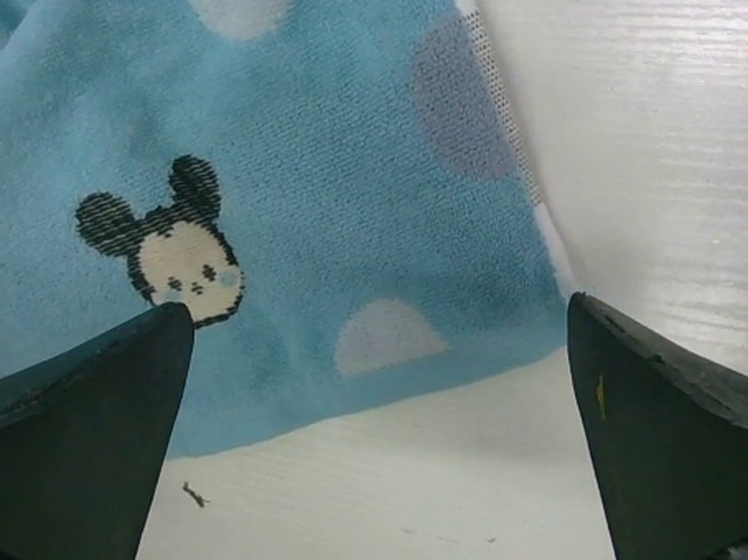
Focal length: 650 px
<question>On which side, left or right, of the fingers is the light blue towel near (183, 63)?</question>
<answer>Left.</answer>
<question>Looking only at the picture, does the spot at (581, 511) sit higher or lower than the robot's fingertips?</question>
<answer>Lower.</answer>
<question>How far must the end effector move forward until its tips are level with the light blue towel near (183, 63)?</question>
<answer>Roughly 0.098 m.</answer>
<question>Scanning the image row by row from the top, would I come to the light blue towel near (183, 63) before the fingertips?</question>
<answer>Yes.</answer>
